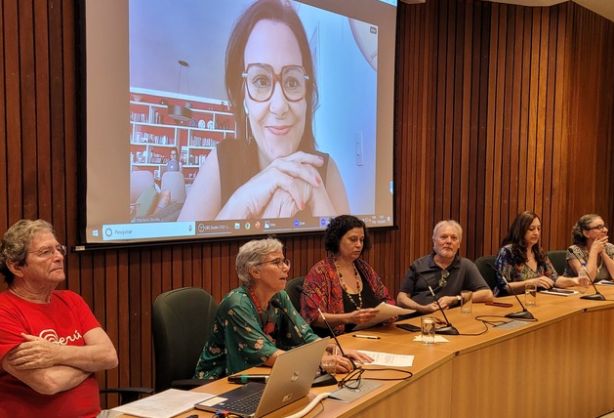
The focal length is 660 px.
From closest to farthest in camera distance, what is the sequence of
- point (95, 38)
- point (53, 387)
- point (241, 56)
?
1. point (53, 387)
2. point (95, 38)
3. point (241, 56)

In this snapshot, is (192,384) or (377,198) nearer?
(192,384)

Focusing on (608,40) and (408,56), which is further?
(608,40)

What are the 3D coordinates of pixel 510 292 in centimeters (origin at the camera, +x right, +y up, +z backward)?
(145, -60, -472)

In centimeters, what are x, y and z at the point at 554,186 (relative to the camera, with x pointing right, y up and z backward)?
(257, 24, -686)

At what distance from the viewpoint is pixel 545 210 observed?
683 centimetres

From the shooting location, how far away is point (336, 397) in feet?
7.44

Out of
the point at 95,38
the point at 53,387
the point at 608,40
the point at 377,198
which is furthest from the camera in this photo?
the point at 608,40

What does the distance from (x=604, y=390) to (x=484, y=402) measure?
1.53 metres

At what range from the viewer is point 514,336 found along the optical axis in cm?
339

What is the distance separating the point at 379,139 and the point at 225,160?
5.99 ft

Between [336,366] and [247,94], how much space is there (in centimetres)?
237

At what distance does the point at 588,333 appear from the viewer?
13.3 feet

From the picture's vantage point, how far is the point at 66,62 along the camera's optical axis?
3.47 metres

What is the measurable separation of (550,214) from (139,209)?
4654 mm

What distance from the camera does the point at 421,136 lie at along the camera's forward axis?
6.17 metres

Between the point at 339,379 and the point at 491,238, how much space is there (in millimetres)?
4534

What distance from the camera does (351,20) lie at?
5265mm

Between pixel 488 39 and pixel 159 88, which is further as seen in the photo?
pixel 488 39

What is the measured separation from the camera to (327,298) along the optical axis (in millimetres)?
3535

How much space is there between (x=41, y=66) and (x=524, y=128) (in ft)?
16.1

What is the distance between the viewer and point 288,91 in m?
4.71

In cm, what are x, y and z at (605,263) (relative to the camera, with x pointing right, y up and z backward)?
(240, -44, -531)
